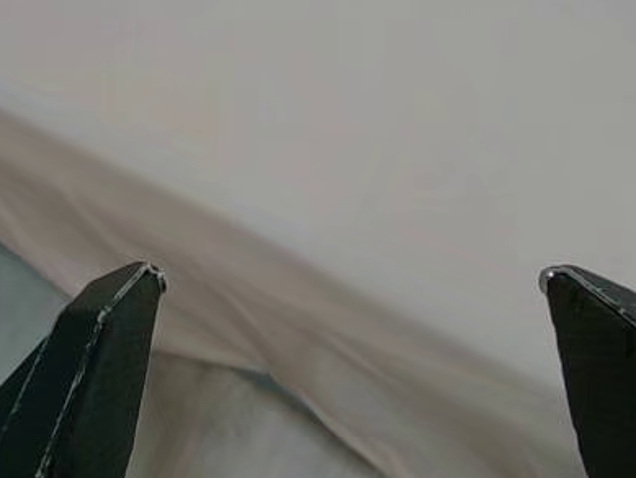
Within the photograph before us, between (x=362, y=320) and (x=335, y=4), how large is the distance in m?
0.180

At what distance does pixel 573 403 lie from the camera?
0.103 metres

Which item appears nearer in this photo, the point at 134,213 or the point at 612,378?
the point at 612,378

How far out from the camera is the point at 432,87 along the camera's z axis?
354 mm

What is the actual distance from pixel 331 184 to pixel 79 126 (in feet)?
0.468

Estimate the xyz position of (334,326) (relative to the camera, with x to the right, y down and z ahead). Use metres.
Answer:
(0.009, 0.046, 0.357)

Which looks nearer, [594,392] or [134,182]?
[594,392]

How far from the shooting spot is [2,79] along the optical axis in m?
0.371

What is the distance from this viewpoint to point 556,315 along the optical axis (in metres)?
0.109

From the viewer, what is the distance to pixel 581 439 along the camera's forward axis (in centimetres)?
10.0

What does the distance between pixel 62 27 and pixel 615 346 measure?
1.215 feet

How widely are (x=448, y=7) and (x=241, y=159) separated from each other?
15.1 centimetres

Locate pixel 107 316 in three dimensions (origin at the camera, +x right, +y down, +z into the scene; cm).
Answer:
(-2.7, 1.0, 8.6)

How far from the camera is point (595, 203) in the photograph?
1.070 ft

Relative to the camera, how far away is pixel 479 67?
35.8 centimetres

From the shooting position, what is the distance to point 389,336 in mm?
338

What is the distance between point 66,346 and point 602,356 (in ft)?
0.232

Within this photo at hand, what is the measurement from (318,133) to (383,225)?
2.41 inches

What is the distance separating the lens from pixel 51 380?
0.076 m

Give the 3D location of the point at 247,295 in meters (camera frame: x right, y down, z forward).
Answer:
(-0.040, 0.031, 0.379)

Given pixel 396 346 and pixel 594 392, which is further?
pixel 396 346
